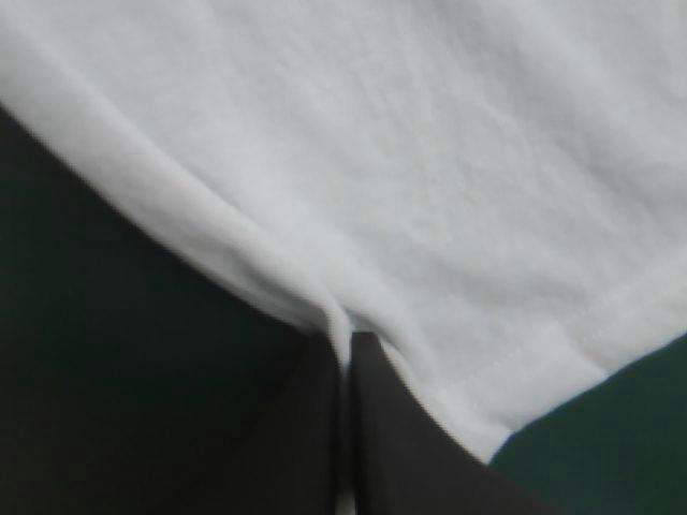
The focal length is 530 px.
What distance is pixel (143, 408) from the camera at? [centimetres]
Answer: 10.4 cm.
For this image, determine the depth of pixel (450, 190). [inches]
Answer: 4.6 in.
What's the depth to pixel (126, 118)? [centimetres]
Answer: 9.4 cm.
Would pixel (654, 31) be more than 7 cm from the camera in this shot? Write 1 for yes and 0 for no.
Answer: 1
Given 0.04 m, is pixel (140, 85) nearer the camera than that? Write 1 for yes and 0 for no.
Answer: 0
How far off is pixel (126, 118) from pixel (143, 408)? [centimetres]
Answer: 5.5 cm.
